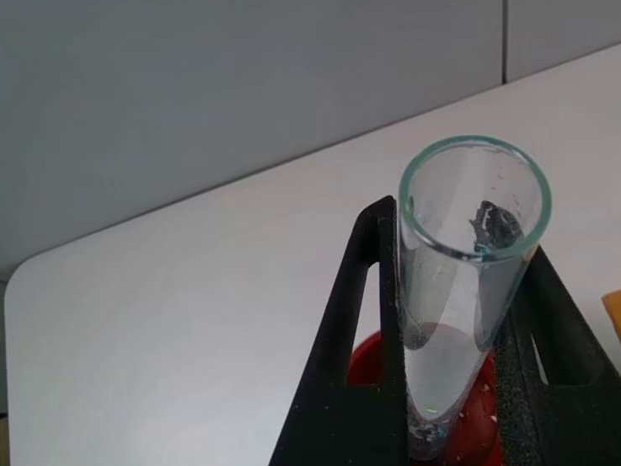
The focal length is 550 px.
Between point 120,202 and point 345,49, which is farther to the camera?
point 120,202

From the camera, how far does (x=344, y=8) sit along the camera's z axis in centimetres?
27.1

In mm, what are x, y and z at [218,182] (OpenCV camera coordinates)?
(-64, -36, 403)

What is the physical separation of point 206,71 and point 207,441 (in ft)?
0.727

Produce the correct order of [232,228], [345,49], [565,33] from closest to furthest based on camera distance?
1. [345,49]
2. [565,33]
3. [232,228]

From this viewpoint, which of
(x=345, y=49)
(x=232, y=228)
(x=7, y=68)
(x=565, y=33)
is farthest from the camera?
(x=232, y=228)

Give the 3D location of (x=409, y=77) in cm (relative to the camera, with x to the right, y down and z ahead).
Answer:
(6.3, -9.7, 33.5)

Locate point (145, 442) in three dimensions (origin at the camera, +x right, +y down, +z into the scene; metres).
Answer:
(-0.103, 0.134, 0.363)

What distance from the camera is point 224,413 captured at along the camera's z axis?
13.87 inches

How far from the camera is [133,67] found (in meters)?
0.283

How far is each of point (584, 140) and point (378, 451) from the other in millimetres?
325

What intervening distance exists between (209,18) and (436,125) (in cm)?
17.3

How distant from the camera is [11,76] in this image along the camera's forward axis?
273mm

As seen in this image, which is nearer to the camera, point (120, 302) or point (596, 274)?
point (596, 274)

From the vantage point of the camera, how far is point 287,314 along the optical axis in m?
0.361

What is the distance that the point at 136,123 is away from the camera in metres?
0.322

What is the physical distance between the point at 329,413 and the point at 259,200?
32.3cm

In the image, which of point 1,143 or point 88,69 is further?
point 1,143

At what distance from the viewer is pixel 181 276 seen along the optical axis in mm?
395

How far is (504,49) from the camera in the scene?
1.077ft

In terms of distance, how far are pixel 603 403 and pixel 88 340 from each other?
386 millimetres

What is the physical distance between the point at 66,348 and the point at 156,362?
2.80 inches

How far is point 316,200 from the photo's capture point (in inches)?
14.99
